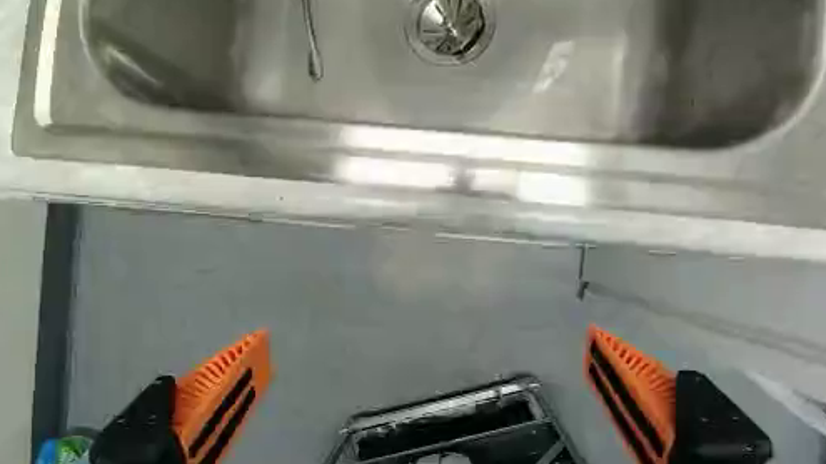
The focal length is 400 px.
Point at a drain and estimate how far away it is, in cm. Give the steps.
Pixel: (448, 29)
Edges: (410, 41), (483, 5)
Apparent span = √((483 - 410)² + (41 - 5)²) = 81 px
Physical span ≈ 9.7 cm
Depth = focal length × physical span / apparent span = 400 × 9.7 / 81 = 47.9 cm
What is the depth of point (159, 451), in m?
0.110
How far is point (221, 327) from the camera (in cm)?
113.5
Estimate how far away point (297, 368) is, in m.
1.130
